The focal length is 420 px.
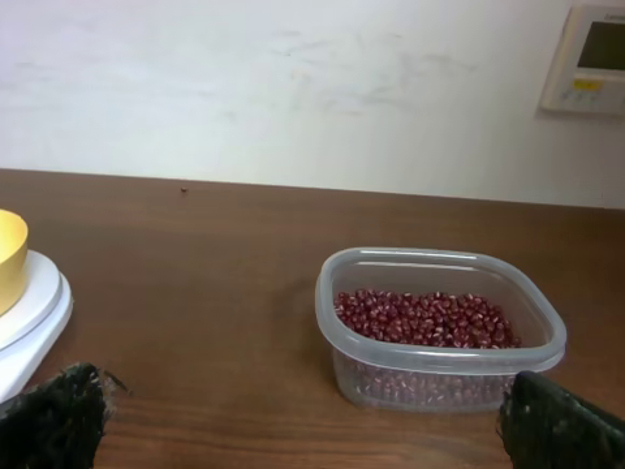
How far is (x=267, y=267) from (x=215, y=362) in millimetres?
136

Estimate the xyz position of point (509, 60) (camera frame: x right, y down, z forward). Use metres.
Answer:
(0.254, -0.224, 0.542)

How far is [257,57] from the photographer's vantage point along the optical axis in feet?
1.774

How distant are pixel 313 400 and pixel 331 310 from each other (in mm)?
74

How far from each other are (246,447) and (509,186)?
538 millimetres

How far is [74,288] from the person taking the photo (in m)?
0.384

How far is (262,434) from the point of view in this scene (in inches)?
10.71

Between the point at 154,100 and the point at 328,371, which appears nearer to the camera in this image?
the point at 328,371

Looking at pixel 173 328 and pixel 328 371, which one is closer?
pixel 328 371

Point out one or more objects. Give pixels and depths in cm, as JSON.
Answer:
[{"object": "beans", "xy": [425, 317], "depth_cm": 32.1}]

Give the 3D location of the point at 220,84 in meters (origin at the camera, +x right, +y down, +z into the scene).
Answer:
(-0.121, -0.199, 0.556)

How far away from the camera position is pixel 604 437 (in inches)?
2.59

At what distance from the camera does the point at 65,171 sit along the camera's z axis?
2.014 feet

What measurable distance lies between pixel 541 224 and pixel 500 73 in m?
0.211

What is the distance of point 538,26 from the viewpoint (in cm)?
52.2

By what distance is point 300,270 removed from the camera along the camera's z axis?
1.439ft

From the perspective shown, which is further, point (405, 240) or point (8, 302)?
point (405, 240)

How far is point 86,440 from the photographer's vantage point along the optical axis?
88 millimetres
